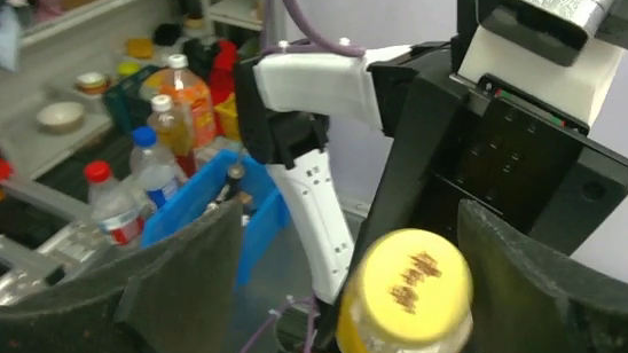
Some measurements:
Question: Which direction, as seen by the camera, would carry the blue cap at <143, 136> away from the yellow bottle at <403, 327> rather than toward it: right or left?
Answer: Left

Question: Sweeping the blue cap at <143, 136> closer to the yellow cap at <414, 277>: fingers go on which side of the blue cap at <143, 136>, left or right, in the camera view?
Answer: Left

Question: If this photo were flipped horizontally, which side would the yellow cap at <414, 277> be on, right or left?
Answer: Left

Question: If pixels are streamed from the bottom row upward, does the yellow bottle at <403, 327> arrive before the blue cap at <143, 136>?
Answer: Yes

